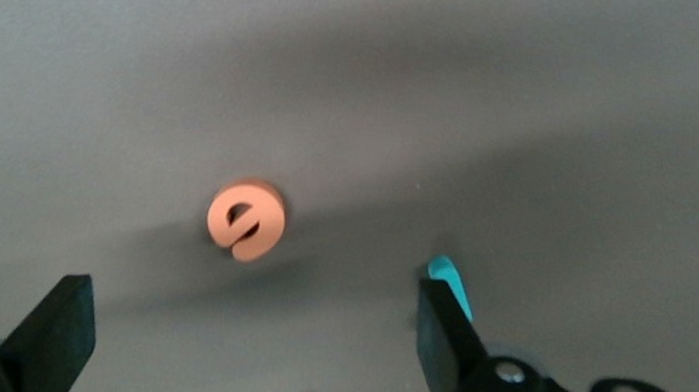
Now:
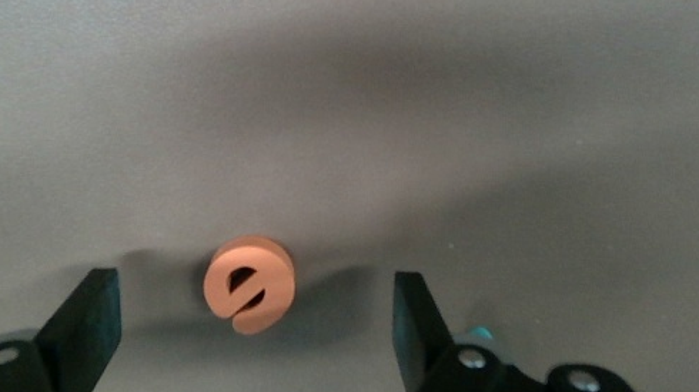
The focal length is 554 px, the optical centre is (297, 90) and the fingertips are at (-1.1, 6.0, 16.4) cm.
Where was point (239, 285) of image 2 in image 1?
[237, 219]
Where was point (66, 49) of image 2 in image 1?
[89, 18]
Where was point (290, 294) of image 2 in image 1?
[281, 227]
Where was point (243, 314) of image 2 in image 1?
[240, 243]
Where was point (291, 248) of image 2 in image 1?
[285, 191]
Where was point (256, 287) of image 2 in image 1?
[251, 220]
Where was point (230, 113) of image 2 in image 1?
[231, 77]
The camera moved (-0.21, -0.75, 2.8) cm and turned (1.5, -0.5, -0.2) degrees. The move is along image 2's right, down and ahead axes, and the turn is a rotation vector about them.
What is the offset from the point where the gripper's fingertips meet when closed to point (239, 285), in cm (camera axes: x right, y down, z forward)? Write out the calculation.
Same point in image 1: (237, 219)
Lens distortion: small
Without the rotation = (237, 219) rotated by (-1.5, 0.5, 0.2) degrees = (241, 234)
Shift in y = 234 - 285 = -51 px
Pixels from centre = 234 - 90 = 144 px
Depth = (focal length * move down - pixels from centre * move ahead) / shift = (554 * (-0.75) - 144 * 2.8) / (-51) = (-415.5 - 403.2) / (-51) = -818.7 / (-51) = 16.1 cm
Right of the camera = (x - centre x) * depth / focal length = (239 - 297) * 16.1 / 554 = -1.7 cm
Down from the camera = (y - centre y) * depth / focal length = (285 - 90) * 16.1 / 554 = 5.7 cm
From the fingertips = (right, down, depth) - fingertips = (-1.7, 5.7, 16.1) - (-1.1, 6.0, 16.4) = (-0.6, -0.3, -0.3) cm
Would the fingertips close on that exact spot? yes
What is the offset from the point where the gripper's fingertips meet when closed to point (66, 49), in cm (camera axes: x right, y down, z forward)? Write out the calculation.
Same point in image 1: (89, 18)
Lens distortion: small
Without the rotation = (89, 18) rotated by (-1.5, 0.5, 0.2) degrees = (95, 32)
Shift in x = 95 - 66 = 29 px
Pixels from centre = 95 - 297 = -202 px
Depth = (focal length * move right - pixels from centre * move ahead) / shift = (554 * (-0.21) - (-202) * 2.8) / 29 = (-116.34 - (-565.6)) / 29 = 449.26 / 29 = 15.5 cm
Right of the camera = (x - centre x) * depth / focal length = (66 - 297) * 15.5 / 554 = -6.5 cm
Down from the camera = (y - centre y) * depth / focal length = (49 - 90) * 15.5 / 554 = -1.1 cm
From the fingertips = (right, down, depth) - fingertips = (-6.5, -1.1, 15.5) - (-1.1, 6.0, 16.4) = (-5.4, -7.1, -0.9) cm
Would the fingertips close on that exact spot? no
